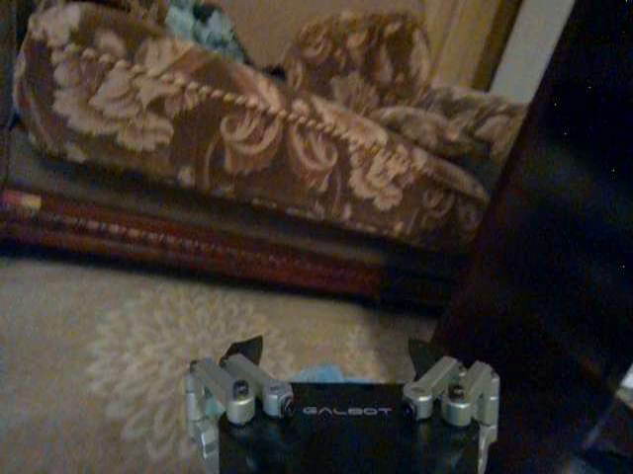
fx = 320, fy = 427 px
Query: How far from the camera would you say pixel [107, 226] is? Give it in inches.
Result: 28.2 inches
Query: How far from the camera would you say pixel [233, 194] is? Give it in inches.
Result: 28.7 inches
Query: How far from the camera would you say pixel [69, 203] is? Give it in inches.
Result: 26.6 inches
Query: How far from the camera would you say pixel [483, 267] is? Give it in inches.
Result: 27.4 inches
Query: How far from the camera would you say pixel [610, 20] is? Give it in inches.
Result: 22.1 inches
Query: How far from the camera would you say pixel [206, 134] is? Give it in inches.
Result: 26.2 inches
